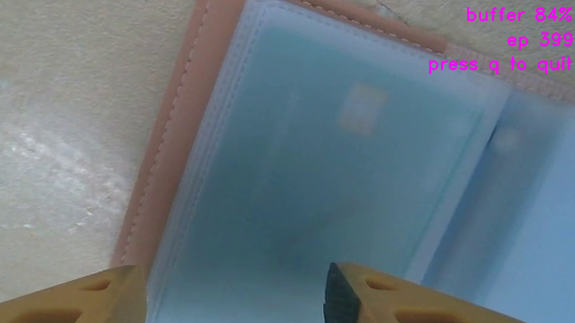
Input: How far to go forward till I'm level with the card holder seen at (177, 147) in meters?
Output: 0.024 m
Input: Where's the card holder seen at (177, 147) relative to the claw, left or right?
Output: left
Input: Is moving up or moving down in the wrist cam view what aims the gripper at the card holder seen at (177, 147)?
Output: up
